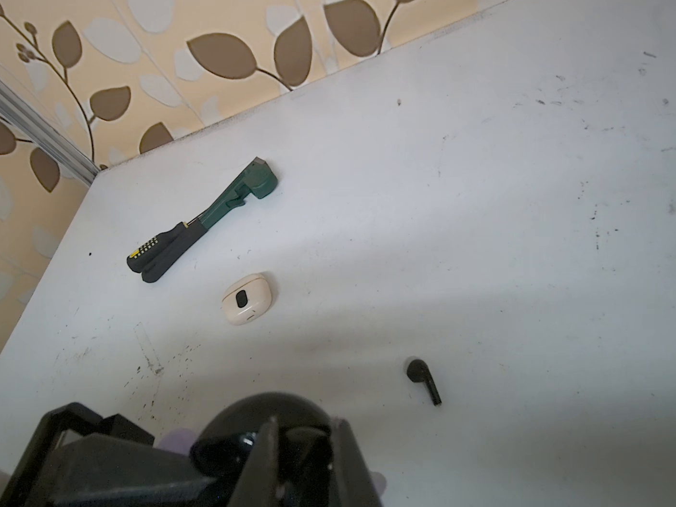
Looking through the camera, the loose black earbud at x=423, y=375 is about 0.25m away.
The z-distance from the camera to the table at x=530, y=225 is 0.30m.
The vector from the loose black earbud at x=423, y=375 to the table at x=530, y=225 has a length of 0.15m.
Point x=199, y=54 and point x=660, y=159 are 0.61m apart.
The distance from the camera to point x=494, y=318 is 0.27m.
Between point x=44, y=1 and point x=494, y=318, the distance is 0.74m.
